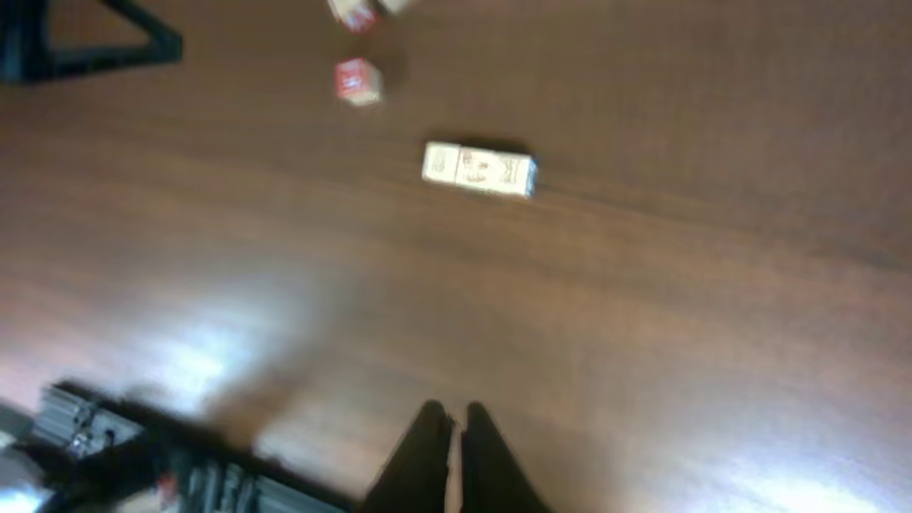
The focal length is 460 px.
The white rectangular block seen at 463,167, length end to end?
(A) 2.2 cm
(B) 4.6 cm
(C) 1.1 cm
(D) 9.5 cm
D
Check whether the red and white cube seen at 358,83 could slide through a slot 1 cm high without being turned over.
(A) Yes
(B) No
B
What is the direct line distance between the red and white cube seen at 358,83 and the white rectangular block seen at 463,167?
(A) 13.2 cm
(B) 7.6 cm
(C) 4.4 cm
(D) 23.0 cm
A
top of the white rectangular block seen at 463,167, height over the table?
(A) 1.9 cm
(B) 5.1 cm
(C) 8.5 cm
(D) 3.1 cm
D
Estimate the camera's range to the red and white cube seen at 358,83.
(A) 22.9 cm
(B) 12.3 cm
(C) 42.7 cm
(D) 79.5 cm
C
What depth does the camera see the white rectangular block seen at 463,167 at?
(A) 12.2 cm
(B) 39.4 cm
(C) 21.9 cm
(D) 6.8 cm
B
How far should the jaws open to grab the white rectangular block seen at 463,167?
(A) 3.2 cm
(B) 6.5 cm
A
